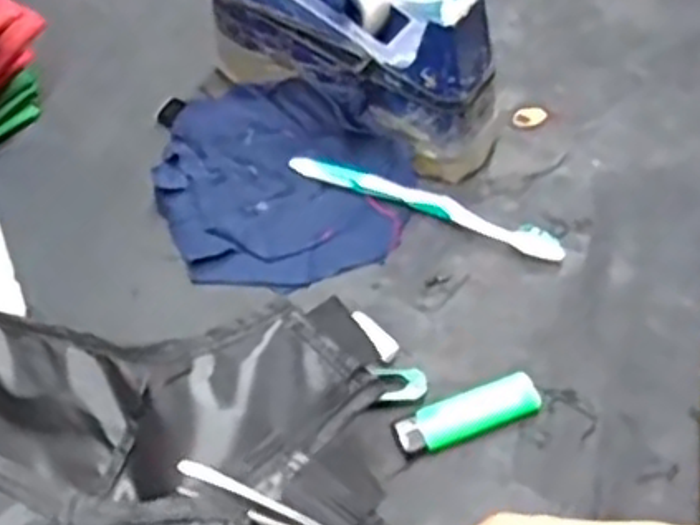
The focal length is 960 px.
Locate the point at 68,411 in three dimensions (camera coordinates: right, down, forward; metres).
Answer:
(-0.142, 0.075, 0.483)

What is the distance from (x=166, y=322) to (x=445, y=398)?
17.6cm

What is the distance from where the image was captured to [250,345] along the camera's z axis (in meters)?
0.467

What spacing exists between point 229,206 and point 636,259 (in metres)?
0.257

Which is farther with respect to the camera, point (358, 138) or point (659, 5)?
point (659, 5)

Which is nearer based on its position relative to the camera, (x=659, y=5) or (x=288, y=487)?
(x=288, y=487)

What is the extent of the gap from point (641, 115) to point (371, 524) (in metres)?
0.381

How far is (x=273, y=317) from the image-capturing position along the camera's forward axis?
47.0 cm

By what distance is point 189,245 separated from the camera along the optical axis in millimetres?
605

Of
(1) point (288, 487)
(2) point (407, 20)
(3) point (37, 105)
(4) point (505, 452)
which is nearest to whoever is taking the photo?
(1) point (288, 487)

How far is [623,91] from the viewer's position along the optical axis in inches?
26.77

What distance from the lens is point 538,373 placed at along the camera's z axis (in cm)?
54.6

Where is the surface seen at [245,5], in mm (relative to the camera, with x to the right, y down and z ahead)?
(-67, -165, 618)

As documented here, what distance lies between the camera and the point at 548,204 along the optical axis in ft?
2.035

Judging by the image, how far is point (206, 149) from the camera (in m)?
0.642

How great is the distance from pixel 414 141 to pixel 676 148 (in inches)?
7.12

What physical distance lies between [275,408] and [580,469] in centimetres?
16.8

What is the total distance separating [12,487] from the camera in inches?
15.94

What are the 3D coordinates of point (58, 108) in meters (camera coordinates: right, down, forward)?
(-0.207, -0.109, 0.679)

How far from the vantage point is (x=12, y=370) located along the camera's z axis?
0.491m

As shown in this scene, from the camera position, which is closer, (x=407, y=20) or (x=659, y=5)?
(x=407, y=20)

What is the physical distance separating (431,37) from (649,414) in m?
0.247

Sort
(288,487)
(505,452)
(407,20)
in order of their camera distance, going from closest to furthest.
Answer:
(288,487)
(505,452)
(407,20)
